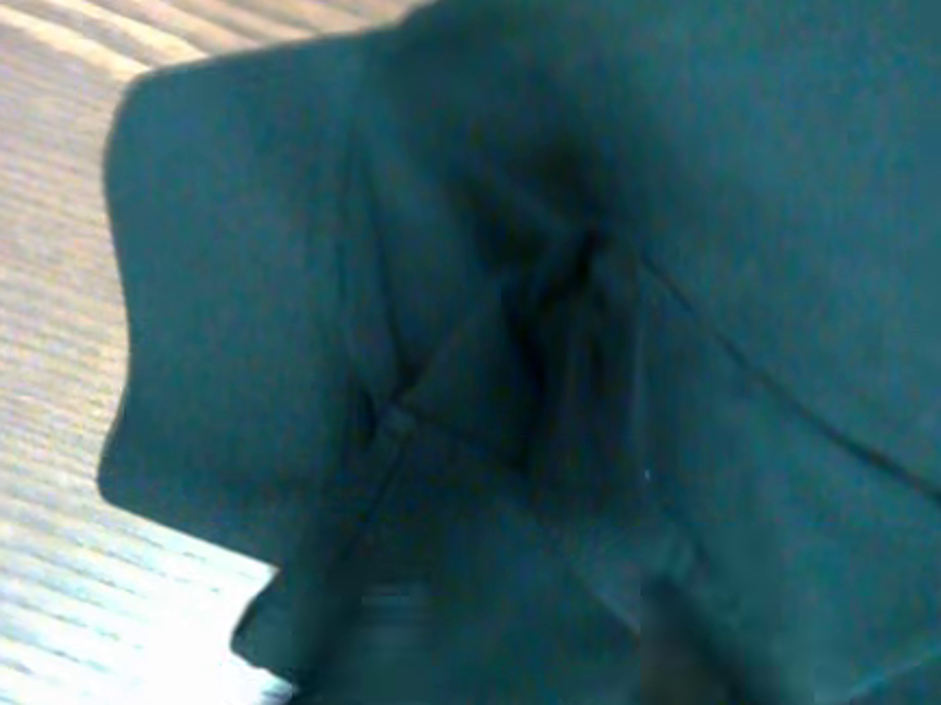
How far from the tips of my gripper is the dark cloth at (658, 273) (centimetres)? 15.0
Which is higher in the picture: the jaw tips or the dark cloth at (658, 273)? the dark cloth at (658, 273)
